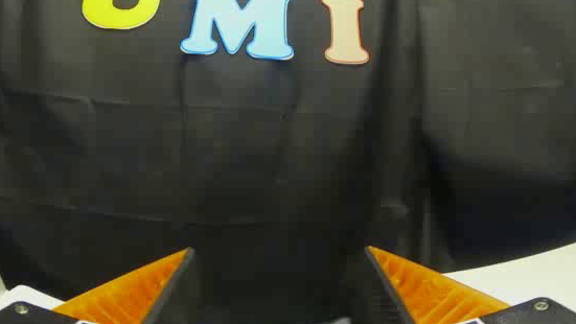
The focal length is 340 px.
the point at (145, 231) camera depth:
94.7 cm.
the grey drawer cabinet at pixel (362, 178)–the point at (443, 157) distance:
Not visible.
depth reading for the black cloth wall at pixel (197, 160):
98.8 cm.
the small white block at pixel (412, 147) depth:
Not in frame.
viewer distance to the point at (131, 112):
94.0 cm.
